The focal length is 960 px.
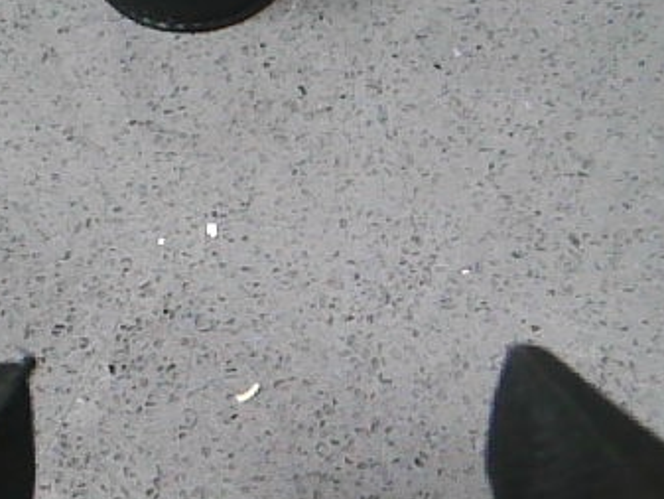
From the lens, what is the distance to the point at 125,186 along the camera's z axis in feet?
1.07

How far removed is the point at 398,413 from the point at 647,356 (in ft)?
0.26

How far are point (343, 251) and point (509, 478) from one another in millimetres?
208

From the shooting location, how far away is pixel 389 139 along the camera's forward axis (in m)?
0.34

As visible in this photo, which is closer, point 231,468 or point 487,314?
point 231,468

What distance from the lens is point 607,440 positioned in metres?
0.09

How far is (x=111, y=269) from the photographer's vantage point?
31.4 cm

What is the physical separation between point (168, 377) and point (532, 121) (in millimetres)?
152

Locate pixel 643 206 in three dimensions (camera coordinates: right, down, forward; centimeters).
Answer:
(10.2, -1.5, 32.6)

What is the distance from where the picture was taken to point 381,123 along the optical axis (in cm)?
33.8

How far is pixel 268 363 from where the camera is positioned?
11.91 inches

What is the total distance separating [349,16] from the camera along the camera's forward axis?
1.173 ft

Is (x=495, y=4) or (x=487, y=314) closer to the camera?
(x=487, y=314)

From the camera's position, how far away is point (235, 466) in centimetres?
29.0

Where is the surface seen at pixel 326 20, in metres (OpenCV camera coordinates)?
(-0.002, -0.086, 0.356)

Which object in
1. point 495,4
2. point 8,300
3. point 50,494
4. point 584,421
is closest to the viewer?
point 584,421

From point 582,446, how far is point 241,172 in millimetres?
247

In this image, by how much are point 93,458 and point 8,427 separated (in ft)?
0.65

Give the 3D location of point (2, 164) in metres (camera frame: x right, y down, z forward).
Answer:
(-0.115, -0.029, 0.330)

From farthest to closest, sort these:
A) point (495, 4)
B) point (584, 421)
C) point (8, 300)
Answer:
1. point (495, 4)
2. point (8, 300)
3. point (584, 421)

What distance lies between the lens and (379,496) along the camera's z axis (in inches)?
11.31

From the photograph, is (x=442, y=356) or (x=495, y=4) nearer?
(x=442, y=356)

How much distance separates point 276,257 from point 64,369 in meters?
0.08
